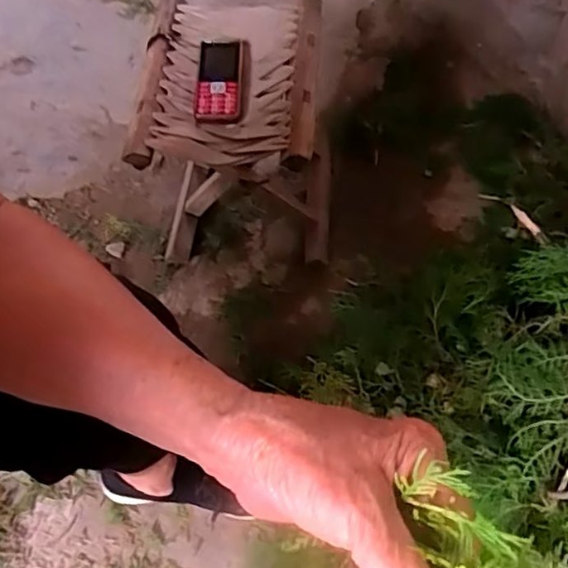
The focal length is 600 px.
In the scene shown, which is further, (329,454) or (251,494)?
(251,494)

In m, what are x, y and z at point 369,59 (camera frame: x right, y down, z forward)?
(0.164, -0.430, 1.145)

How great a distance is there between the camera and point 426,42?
114.5cm

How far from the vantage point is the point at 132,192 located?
1.030m

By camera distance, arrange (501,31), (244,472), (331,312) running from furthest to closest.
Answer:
1. (501,31)
2. (331,312)
3. (244,472)

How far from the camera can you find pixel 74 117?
1107 millimetres

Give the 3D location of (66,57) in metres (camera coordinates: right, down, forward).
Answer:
(-0.432, -0.451, 1.202)

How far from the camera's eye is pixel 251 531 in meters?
0.716

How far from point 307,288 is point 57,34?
78.4 centimetres

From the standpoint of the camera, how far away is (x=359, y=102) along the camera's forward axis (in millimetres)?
1078

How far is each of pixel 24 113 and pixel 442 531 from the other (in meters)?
1.109

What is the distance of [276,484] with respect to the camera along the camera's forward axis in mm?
246

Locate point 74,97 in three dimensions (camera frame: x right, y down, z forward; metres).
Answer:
(-0.394, -0.351, 1.136)

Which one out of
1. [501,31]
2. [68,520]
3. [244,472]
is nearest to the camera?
[244,472]

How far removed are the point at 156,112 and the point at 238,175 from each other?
5.65 inches

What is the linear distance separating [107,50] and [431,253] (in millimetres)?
777

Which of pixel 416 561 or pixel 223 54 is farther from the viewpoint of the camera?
pixel 223 54

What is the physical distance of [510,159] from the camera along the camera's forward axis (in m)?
0.929

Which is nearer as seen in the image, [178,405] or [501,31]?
[178,405]

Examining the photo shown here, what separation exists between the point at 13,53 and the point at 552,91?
3.362ft

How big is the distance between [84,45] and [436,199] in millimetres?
770

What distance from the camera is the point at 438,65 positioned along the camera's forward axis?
1148 millimetres

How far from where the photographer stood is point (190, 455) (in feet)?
0.932
